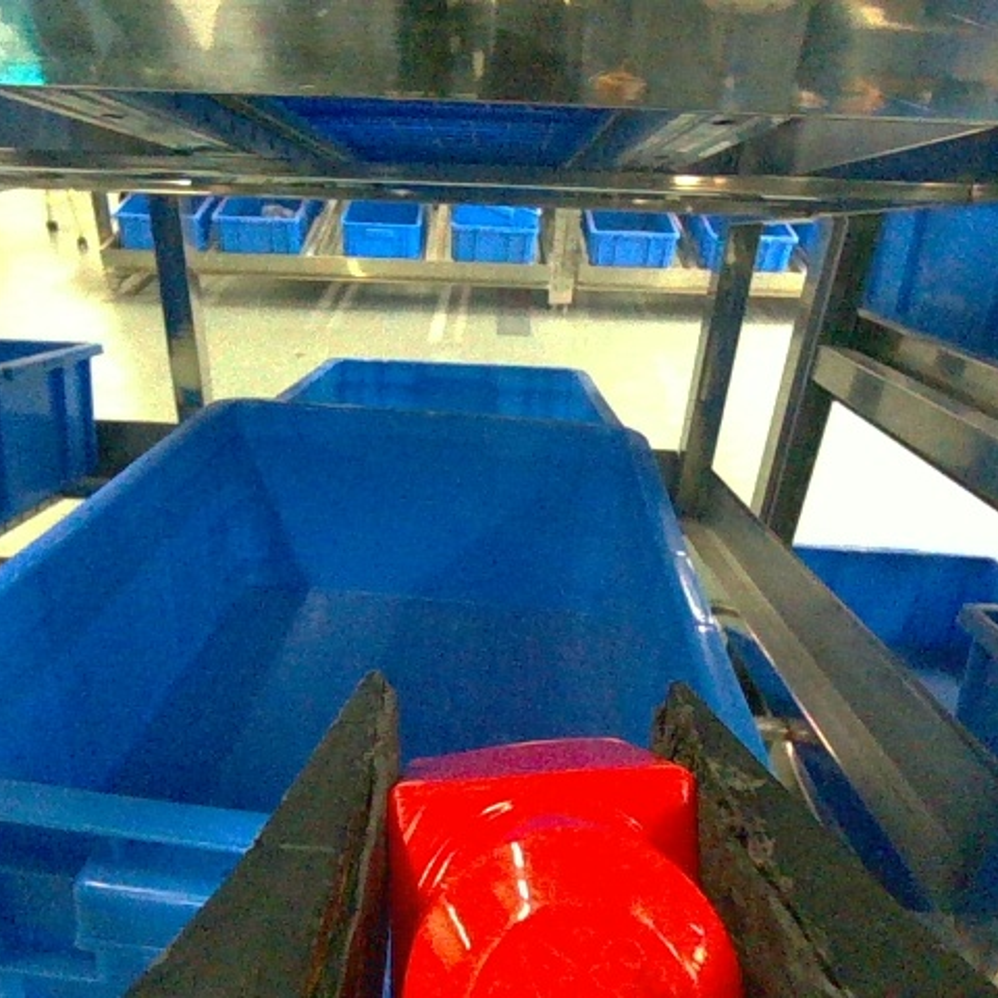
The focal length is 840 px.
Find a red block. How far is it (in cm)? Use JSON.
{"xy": [547, 876], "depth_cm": 6.6}
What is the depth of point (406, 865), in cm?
7.8
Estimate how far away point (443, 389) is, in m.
1.040
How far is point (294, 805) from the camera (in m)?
0.076
